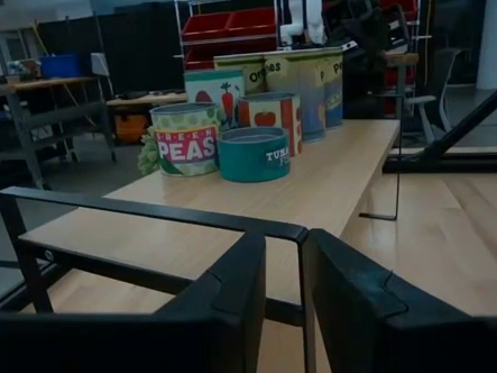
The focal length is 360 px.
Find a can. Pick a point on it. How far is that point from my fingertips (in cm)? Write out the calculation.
Where the fingertips would meet: pixel (293, 249), depth ~ 11.0 cm
Can: pixel (186, 124), depth ~ 30.9 cm
Forward = object depth - fingertip depth = 30.9 - 11.0 = 19.9 cm
Right of the fingertips ~ -7.3 cm
Down from the fingertips ~ -7.2 cm
Total distance = sqrt(forward**2 + right**2 + down**2) = sqrt(19.9**2 + (-7.3)**2 + (-7.2)**2) = 22.4 cm
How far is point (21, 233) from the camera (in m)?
0.236
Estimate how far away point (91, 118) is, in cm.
394.6
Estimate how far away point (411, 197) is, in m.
0.606
